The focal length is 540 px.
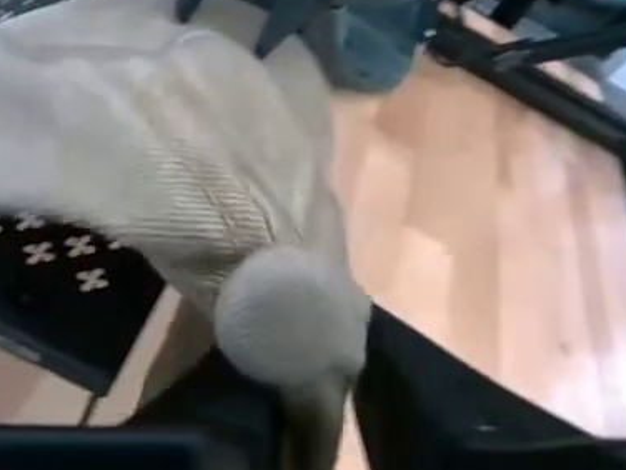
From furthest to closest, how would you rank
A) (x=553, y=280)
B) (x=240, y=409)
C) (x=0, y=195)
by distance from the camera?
(x=553, y=280), (x=0, y=195), (x=240, y=409)

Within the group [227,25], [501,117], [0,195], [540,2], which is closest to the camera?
[0,195]

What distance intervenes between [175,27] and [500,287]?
1.175ft

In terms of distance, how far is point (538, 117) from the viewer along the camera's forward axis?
0.686 meters

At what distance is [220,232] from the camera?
0.290ft

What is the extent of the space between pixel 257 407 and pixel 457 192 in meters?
0.475

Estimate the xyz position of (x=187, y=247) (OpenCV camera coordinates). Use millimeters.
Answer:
(-21, 2, 88)

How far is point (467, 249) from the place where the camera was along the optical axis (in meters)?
0.472

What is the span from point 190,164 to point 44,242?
2.59 inches

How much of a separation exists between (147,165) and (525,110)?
66.7cm

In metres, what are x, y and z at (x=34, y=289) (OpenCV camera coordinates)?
(-0.069, 0.014, 0.127)

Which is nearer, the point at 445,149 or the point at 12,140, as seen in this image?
the point at 12,140

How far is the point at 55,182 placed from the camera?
0.092 metres

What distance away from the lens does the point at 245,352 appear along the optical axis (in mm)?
71

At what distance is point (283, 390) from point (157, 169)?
0.144 feet

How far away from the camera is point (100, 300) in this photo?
13.4 centimetres

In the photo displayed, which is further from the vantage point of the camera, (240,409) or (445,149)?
(445,149)

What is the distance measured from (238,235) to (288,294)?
0.82 inches

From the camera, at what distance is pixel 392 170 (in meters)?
0.490

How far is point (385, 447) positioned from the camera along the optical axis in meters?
0.077

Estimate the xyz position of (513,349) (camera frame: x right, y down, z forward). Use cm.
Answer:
(15.1, 8.7, 42.9)

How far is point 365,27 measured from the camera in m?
0.558
